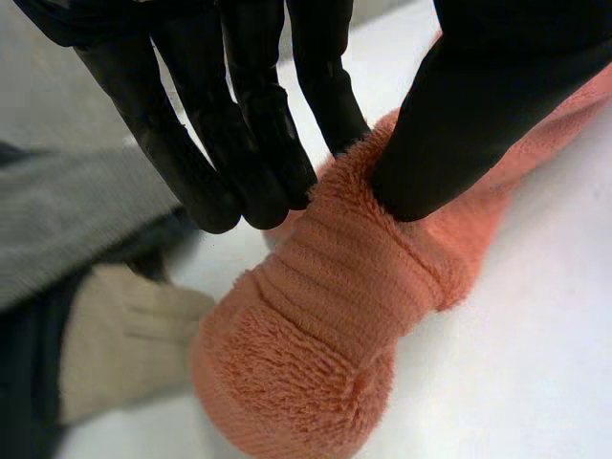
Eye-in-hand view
What's the distance to the surface at 524,185 from the camera position? Roughly is fine. Don't use digits.
Twenty-seven centimetres.
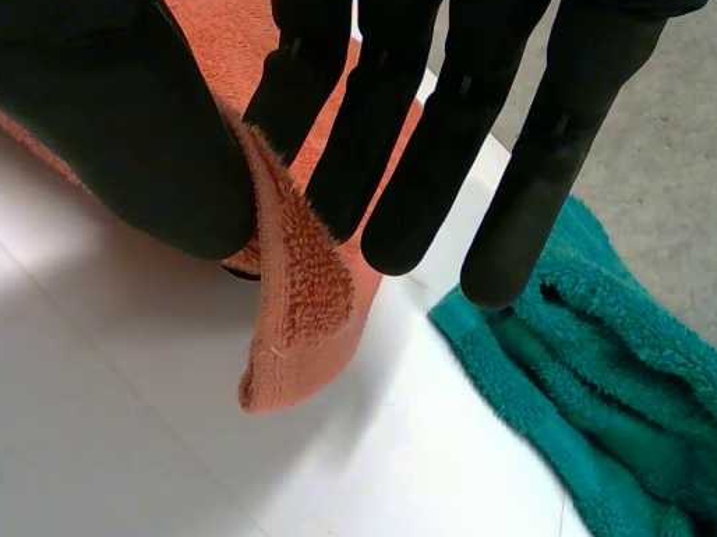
What's the distance to the surface at 142,261 from the camera position? Roughly is fine. Don't use digits.
Sixteen centimetres.
